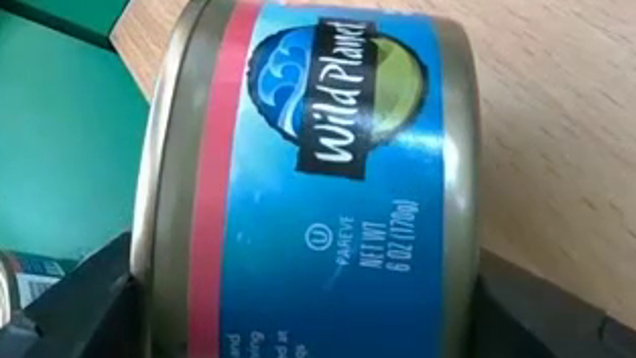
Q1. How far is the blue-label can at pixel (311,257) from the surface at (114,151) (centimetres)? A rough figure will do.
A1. Somewhere around 25 centimetres.

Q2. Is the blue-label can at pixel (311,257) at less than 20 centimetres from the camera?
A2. Yes.

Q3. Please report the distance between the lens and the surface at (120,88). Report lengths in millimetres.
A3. Maybe 318 millimetres.

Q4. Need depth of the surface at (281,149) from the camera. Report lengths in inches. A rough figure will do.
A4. Its depth is about 3 inches.

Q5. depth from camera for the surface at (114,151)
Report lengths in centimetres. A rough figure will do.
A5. Around 31 centimetres.

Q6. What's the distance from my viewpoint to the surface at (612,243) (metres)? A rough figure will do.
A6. The camera is 0.13 metres from the surface at (612,243).

